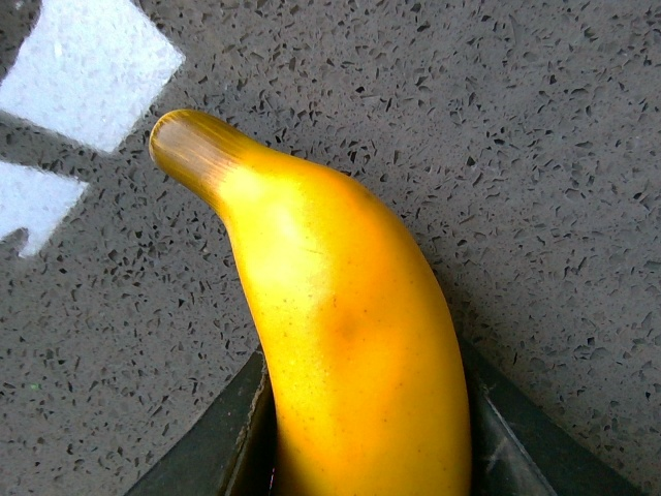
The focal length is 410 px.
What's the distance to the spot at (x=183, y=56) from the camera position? 112 millimetres.
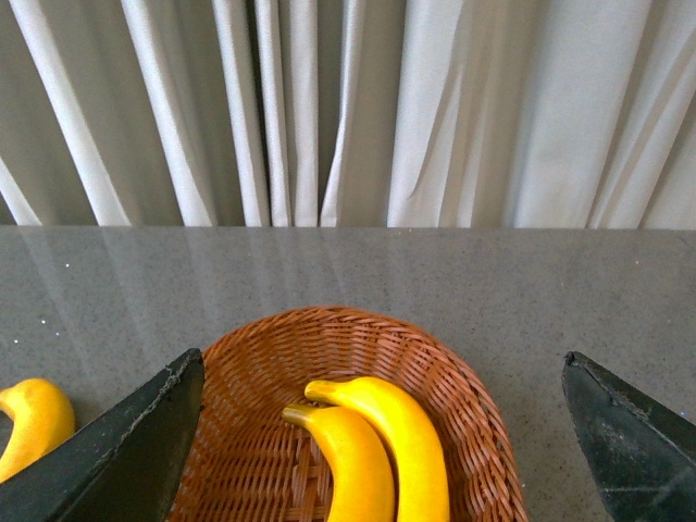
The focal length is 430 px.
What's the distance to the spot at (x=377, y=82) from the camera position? 531 millimetres.
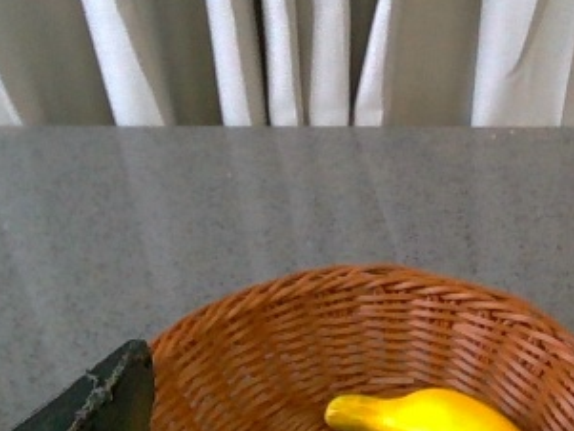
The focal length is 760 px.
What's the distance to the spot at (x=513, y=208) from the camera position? 518 millimetres.
